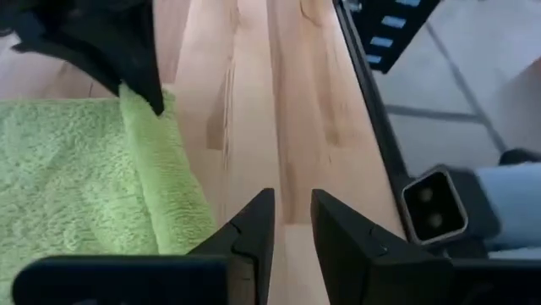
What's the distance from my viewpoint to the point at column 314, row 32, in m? 0.326 m
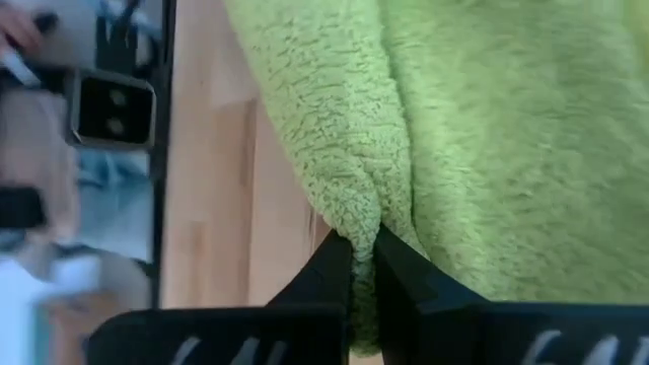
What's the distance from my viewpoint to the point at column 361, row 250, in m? 0.090 m
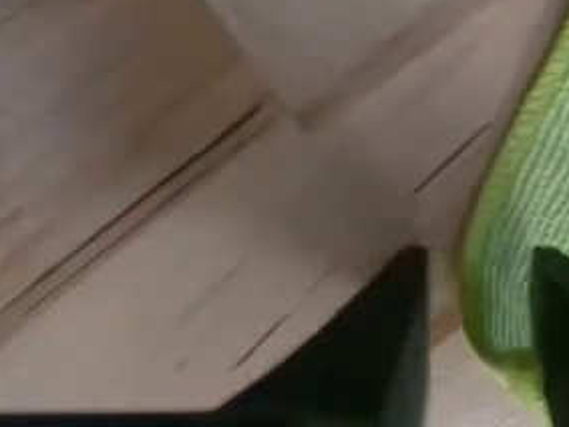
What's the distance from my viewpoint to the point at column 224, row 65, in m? 0.089 m
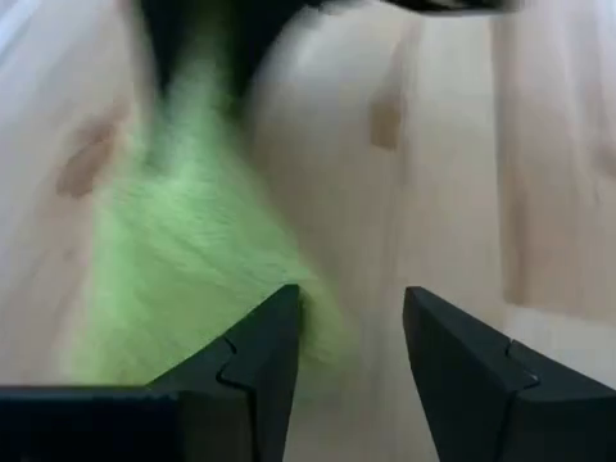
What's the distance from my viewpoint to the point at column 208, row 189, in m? 0.151 m
